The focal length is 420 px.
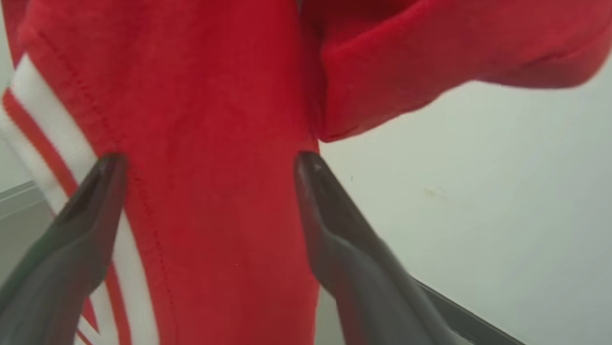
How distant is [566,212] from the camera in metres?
0.537

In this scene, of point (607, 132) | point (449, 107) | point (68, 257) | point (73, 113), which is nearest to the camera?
point (68, 257)

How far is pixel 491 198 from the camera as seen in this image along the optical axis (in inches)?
23.06

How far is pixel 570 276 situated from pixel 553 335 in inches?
3.81

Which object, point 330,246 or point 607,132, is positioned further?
point 607,132

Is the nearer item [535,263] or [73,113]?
[73,113]

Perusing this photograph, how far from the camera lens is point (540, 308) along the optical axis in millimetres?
603

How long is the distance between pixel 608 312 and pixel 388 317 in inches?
23.57

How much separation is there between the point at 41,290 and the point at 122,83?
0.057 metres

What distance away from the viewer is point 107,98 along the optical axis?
101 millimetres

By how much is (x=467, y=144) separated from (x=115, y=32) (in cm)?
53.9

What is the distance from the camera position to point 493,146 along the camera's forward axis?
55.8cm

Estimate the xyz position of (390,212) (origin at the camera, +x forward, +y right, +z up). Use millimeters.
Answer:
(693, 128, -60)

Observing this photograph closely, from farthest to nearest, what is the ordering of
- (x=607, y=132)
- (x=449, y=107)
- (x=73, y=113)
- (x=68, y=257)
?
(x=449, y=107) > (x=607, y=132) > (x=73, y=113) > (x=68, y=257)

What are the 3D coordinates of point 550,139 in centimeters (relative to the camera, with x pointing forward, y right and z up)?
(51.6, 26.6, 3.7)

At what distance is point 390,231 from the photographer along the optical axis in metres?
0.708

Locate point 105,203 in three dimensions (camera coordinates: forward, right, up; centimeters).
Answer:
(8.8, -4.4, -0.7)

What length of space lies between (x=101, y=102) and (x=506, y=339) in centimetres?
68.6

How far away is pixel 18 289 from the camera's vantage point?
0.064 meters

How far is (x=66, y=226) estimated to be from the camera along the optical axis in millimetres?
79

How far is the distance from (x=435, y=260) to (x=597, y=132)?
0.279 meters

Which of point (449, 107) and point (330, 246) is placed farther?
point (449, 107)

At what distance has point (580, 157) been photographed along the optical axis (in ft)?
1.656
